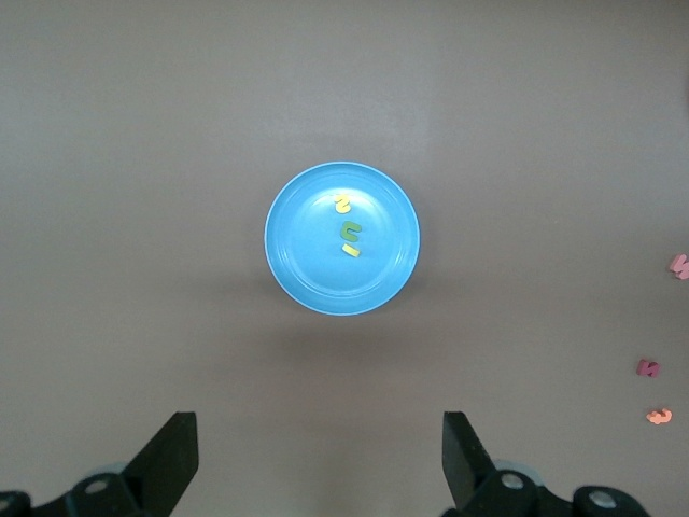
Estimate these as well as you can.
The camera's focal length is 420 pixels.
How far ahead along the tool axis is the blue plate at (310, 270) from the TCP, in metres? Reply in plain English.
In the pointing direction, the distance still to close between the jaws and the blue plate at (310, 270) is 0.391 m.
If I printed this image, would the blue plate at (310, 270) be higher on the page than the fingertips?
Yes.
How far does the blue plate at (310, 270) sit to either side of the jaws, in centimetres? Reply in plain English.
Seen from the wrist camera, the blue plate at (310, 270) is offset from the fingertips by 4.0 cm left.
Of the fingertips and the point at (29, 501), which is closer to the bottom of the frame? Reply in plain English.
The point at (29, 501) is closer to the bottom edge than the fingertips.
